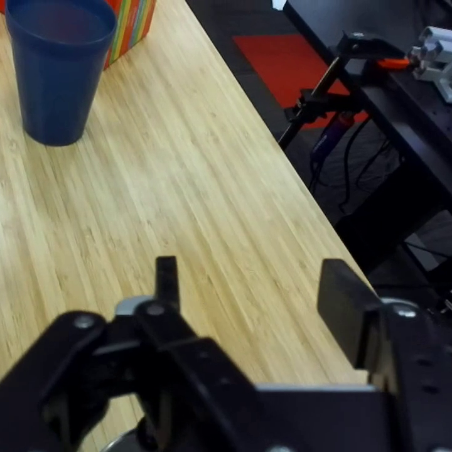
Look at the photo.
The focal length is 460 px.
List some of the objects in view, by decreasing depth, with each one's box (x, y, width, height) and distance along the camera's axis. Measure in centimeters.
metal clamp: [278, 31, 125, 118]; 60.3 cm
dark blue plastic cup: [6, 0, 111, 146]; 33.5 cm

